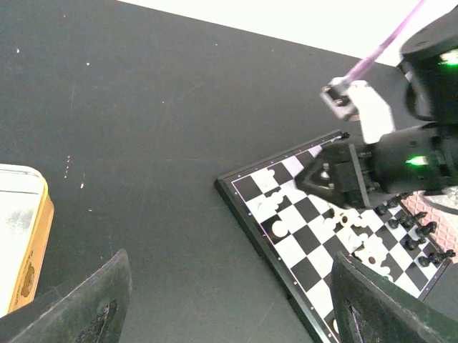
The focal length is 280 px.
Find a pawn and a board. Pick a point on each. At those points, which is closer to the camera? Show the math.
Pawn: at (422, 231), depth ≈ 43.3 cm
Board: at (299, 256), depth ≈ 33.9 cm
Comparison: 33.9 < 43.3
Answer: board
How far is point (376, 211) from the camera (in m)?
0.431
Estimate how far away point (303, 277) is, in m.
0.326
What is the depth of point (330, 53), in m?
0.709
